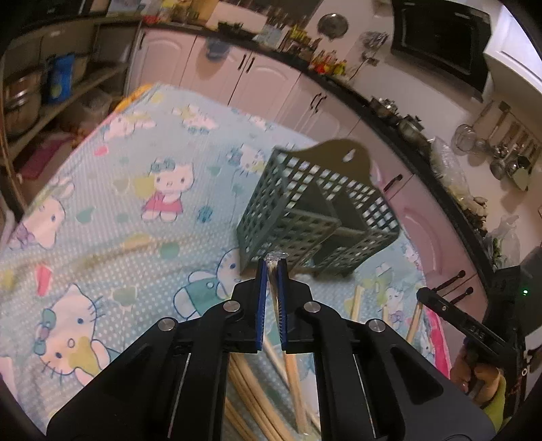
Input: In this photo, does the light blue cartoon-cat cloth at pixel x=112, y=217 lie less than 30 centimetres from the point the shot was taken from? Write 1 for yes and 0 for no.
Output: 1
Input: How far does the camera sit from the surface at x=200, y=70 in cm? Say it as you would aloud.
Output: One hundred fourteen centimetres.
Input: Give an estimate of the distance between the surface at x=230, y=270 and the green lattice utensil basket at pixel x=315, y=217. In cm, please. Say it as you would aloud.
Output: Eleven centimetres.
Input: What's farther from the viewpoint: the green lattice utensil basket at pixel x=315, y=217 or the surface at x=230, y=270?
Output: The surface at x=230, y=270.
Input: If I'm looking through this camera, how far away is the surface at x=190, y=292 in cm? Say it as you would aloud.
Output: Nineteen centimetres.
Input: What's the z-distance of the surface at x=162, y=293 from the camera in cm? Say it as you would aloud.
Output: Seventeen centimetres.
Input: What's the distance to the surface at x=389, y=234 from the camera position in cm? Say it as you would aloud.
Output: Twenty-three centimetres.
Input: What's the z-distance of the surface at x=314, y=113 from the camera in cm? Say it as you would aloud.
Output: One hundred thirteen centimetres.
